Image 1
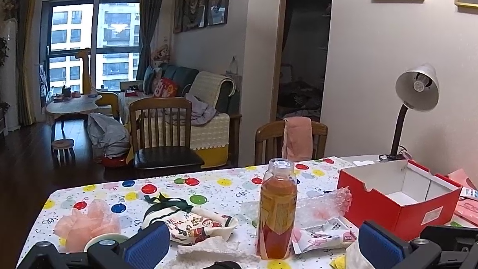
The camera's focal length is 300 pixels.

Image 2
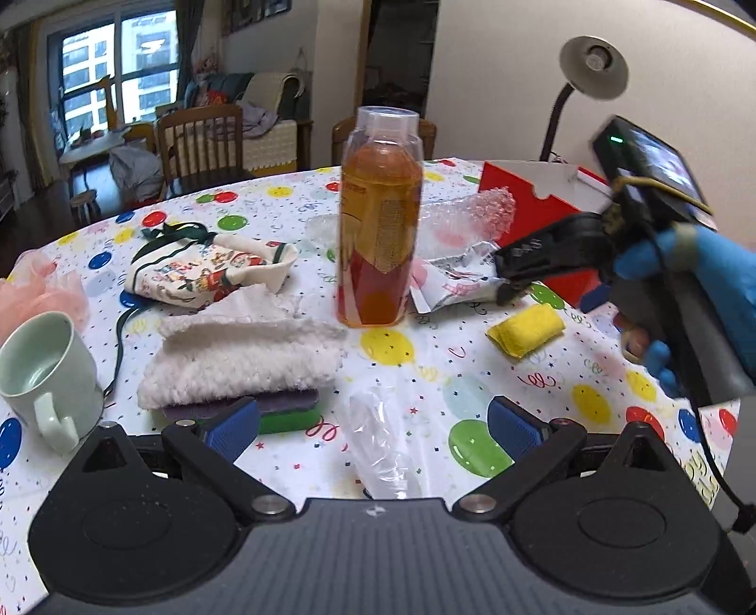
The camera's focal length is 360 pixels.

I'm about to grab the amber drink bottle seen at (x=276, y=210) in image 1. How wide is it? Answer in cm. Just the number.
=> 6.5
